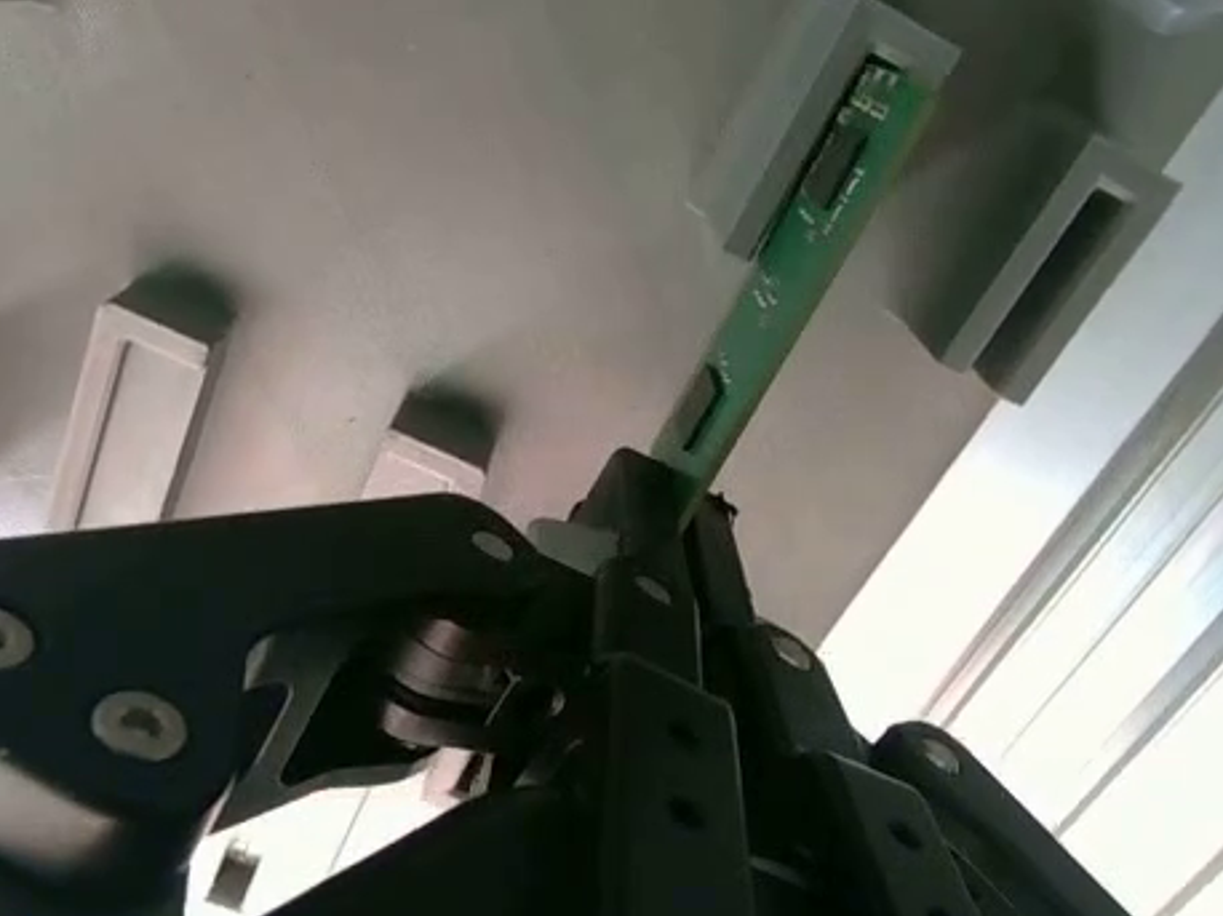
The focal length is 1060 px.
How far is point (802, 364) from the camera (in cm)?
17.4
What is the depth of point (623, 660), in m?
0.101
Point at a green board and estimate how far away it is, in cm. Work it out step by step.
Position in the image: (858, 158)
Edges: (682, 470), (903, 74)
Apparent size = √((903 − 682)² + (470 − 74)²) = 453 px
Real size ≈ 5.9 cm
Depth = focal length × real size / apparent size = 1060 × 5.9 / 453 = 13.8 cm
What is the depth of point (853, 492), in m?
0.186
